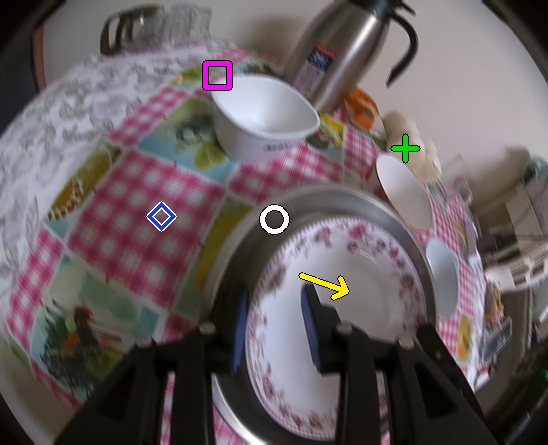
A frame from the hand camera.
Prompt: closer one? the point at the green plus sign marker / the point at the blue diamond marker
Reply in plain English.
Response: Comparing the point at the green plus sign marker and the point at the blue diamond marker, the smaller distance from the camera belongs to the point at the blue diamond marker.

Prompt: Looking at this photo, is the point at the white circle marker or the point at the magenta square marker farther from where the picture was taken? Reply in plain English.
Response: Of the point at the white circle marker and the point at the magenta square marker, the camera is farther from the point at the magenta square marker.

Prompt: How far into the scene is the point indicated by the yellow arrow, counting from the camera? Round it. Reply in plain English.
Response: The point indicated by the yellow arrow appears at a camera distance of 17 cm.

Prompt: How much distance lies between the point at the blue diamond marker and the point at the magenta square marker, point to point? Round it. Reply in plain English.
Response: The distance separating the point at the blue diamond marker and the point at the magenta square marker is roughly 27 cm.

